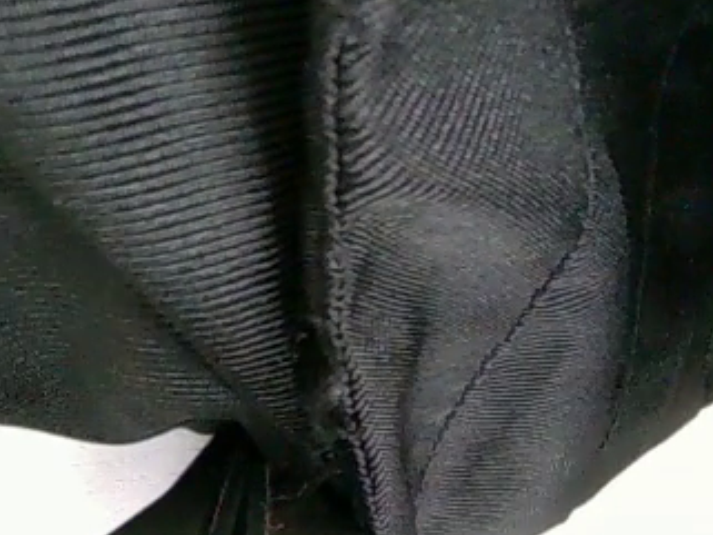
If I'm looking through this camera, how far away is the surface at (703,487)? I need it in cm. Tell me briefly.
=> It's 39.1cm away.
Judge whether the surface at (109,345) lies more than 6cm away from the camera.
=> yes
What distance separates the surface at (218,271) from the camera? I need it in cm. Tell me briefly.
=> Its depth is about 9.8cm.
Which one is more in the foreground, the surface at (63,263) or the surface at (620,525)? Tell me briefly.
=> The surface at (63,263) is closest.
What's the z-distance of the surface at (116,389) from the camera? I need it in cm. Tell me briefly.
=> The surface at (116,389) sits about 11.4cm away.
